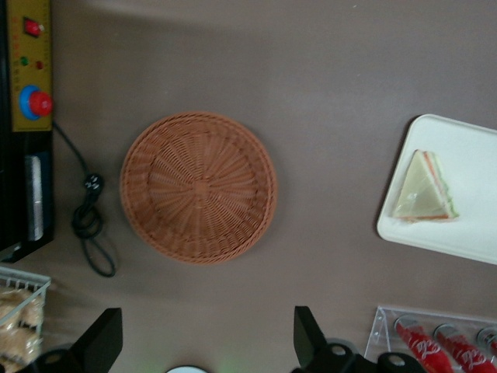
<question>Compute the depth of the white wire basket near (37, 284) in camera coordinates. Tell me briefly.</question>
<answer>64.7 cm from the camera.</answer>
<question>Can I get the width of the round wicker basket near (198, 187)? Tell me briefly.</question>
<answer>Maybe 29.3 cm.</answer>
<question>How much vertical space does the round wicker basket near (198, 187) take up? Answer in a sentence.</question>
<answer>Its top is 5.4 cm up.</answer>
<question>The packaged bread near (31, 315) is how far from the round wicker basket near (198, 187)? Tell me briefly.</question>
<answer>Best guess: 45.9 cm.</answer>
